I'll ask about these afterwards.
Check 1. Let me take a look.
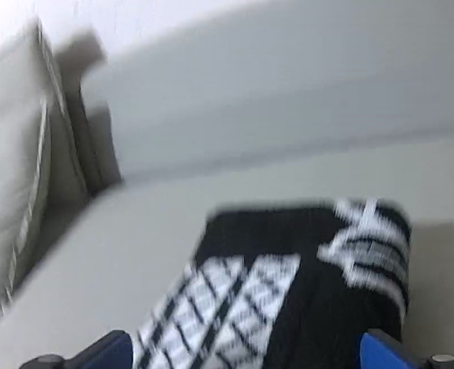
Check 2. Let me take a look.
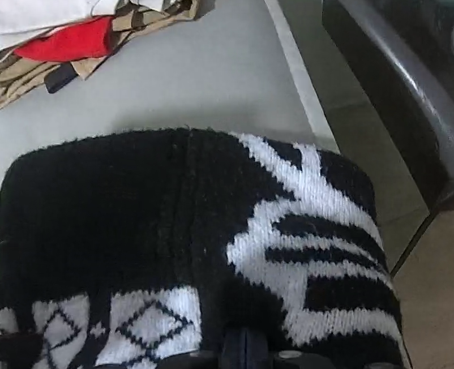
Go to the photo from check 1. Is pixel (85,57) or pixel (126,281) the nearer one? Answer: pixel (126,281)
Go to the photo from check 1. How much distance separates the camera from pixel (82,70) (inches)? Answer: 39.5
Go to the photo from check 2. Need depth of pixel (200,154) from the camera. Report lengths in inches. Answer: 6.6
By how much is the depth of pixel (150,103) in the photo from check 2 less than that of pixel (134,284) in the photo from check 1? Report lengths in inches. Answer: 11.2
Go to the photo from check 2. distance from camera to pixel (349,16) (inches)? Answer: 17.5
